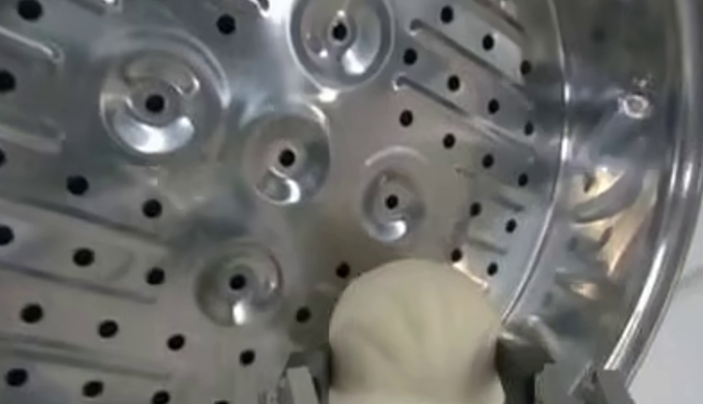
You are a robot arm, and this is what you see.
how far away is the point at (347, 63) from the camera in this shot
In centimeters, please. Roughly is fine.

23

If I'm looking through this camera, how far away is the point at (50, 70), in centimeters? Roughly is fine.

19

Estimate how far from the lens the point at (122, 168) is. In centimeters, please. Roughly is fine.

20

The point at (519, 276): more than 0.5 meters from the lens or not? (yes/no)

no

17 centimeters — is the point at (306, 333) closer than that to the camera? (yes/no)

no

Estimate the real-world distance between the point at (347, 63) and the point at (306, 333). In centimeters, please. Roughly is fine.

11

